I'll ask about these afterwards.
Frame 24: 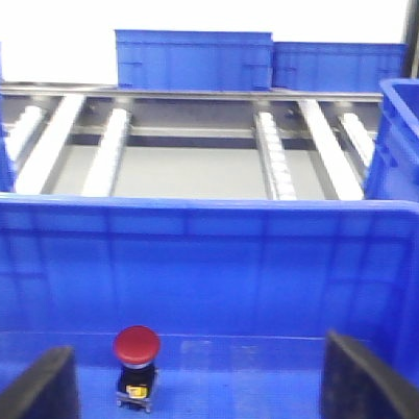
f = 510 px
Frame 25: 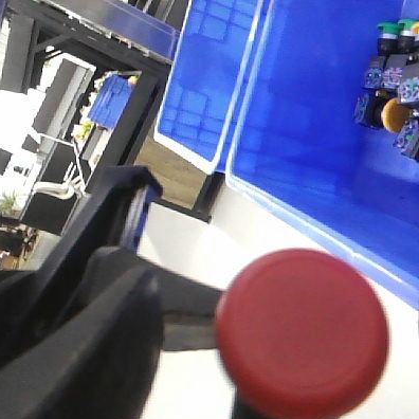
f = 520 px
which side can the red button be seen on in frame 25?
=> right
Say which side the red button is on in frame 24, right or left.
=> left
